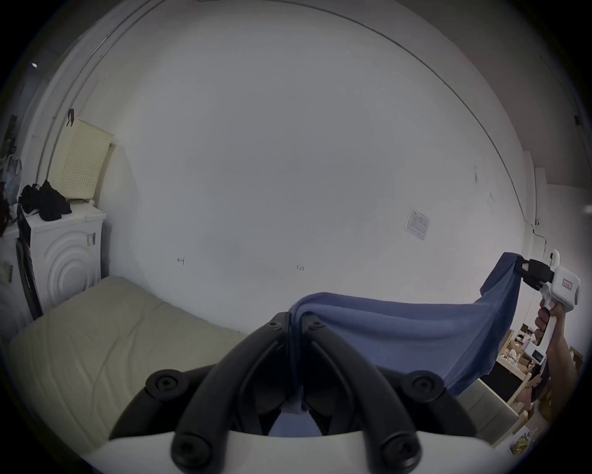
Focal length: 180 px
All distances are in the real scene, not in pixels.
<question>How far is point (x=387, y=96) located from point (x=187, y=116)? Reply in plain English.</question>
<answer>Roughly 131.5 cm.</answer>
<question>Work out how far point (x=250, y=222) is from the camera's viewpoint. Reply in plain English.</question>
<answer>Depth: 86.5 cm.</answer>
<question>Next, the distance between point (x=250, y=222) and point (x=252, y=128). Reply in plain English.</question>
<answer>Just about 50.6 cm.</answer>
